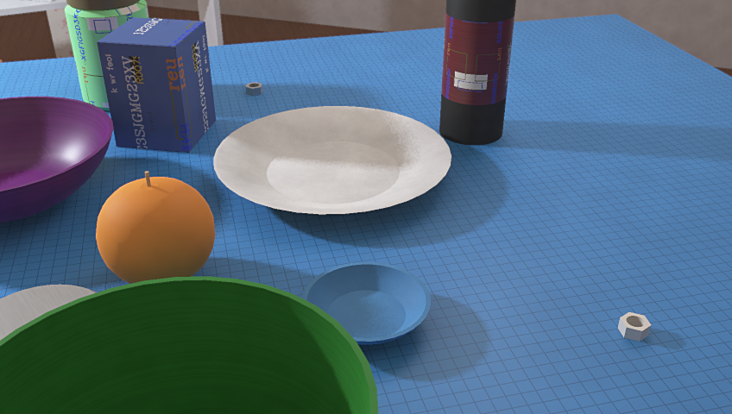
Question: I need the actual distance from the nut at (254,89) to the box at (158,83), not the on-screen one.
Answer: 6.1 in

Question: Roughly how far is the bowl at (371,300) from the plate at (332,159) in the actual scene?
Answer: 7.9 in

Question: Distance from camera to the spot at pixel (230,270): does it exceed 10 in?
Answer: Yes

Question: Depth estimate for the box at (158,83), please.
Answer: 25.7 in

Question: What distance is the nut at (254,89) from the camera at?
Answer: 31.2 in

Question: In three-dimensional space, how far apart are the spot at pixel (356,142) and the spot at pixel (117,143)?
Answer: 8.6 in

